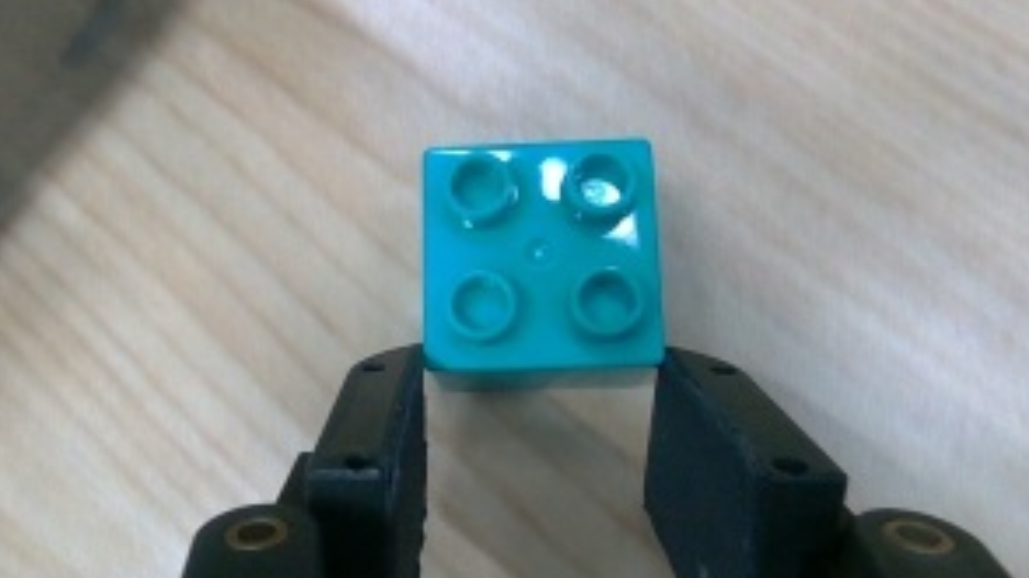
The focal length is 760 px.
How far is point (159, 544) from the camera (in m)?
0.121
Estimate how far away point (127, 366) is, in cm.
12.5
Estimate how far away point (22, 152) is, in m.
0.132
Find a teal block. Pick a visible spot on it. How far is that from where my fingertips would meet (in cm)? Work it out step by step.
Where the fingertips would meet: at (524, 421), depth ≈ 11.2 cm
Teal block: at (540, 211), depth ≈ 9.3 cm
Ahead = object depth - fingertip depth = 9.3 - 11.2 = -1.9 cm
Right of the fingertips ≈ 0.1 cm
Down from the fingertips ≈ -2.7 cm
Total distance = sqrt(ahead^2 + right^2 + down^2) = sqrt((-1.9)^2 + 0.1^2 + (-2.7)^2) = 3.3 cm
